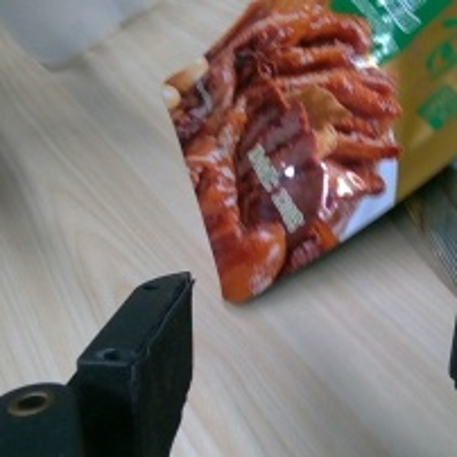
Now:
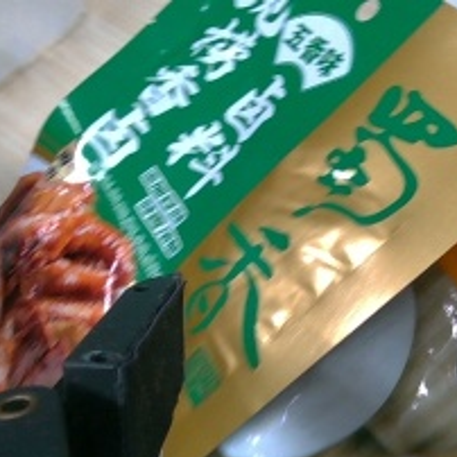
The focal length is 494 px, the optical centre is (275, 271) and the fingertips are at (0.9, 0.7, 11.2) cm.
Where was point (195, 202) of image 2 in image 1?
out of view
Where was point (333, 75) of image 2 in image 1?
out of view
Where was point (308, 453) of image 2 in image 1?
out of view
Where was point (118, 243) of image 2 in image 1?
[356, 25]
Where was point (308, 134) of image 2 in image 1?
out of view
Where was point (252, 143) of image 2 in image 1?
out of view
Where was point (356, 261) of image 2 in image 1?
out of view
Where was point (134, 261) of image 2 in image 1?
[372, 36]
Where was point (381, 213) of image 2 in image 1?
out of view
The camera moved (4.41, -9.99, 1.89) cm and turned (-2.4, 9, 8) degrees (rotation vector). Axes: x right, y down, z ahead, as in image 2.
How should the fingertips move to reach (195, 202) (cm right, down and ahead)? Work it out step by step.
Match in image 1: out of view, so can't triangulate
Estimated depth ≈ 16.9 cm
Right of the camera = (x - centre x) · depth / focal length = (195 - 275) · 16.9 / 494 = -2.7 cm
Down from the camera = (y - centre y) · depth / focal length = (202 - 271) · 16.9 / 494 = -2.4 cm
From the fingertips = (right, down, depth) - fingertips = (-2.7, -2.4, 16.9) - (0.9, 0.7, 11.2) = (-3.6, -3.1, 5.7) cm
Would closing now pinch that exact spot? no
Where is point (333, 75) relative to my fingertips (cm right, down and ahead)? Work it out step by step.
Match in image 1: out of view, so can't triangulate
Estimated depth ≈ 15.5 cm
Right of the camera = (x - centre x) · depth / focal length = (333 - 275) · 15.5 / 494 = 1.8 cm
Down from the camera = (y - centre y) · depth / focal length = (75 - 271) · 15.5 / 494 = -6.1 cm
From the fingertips = (right, down, depth) - fingertips = (1.8, -6.1, 15.5) - (0.9, 0.7, 11.2) = (0.9, -6.8, 4.3) cm
Would closing now pinch that exact spot? no
